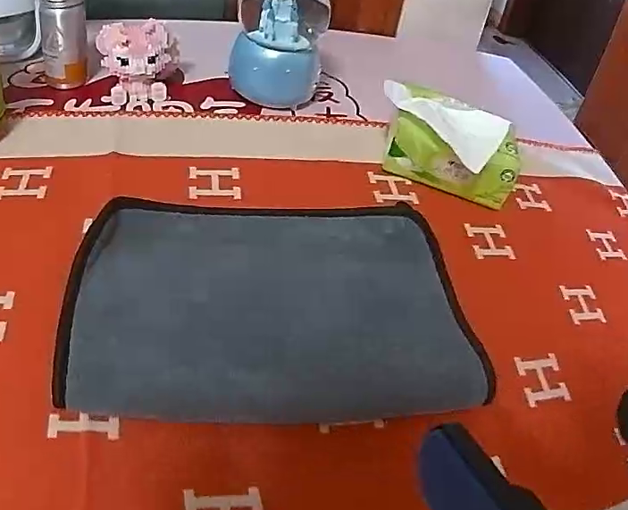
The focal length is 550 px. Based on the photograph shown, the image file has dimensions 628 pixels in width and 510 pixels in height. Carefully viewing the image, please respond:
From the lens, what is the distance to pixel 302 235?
451mm

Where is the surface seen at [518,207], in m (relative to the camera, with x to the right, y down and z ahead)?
(0.224, -0.051, 0.567)

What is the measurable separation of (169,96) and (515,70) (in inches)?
23.19

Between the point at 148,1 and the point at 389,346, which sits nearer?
the point at 389,346

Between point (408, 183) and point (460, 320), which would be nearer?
point (460, 320)

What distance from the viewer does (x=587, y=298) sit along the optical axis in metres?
0.50

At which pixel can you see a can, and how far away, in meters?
[63,46], 0.517 meters

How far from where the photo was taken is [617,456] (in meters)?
0.38

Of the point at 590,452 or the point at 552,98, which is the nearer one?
the point at 590,452

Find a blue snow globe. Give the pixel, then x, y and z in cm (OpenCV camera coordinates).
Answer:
[280,42], at (-2.7, -22.4, 55.3)

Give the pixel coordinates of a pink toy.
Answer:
[138, 51]

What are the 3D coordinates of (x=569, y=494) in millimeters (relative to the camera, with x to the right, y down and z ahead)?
(201, 170, 352)

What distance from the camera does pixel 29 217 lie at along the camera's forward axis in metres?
0.41

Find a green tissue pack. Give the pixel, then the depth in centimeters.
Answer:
[450, 145], 48.7 centimeters

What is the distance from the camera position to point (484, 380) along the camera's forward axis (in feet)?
1.21

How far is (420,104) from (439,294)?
0.19 meters

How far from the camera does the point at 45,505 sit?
0.876ft

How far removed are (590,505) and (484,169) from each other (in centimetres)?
31.5

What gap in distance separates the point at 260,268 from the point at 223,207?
8.0 centimetres

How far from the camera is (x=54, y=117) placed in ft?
1.67

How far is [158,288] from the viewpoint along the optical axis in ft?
1.25
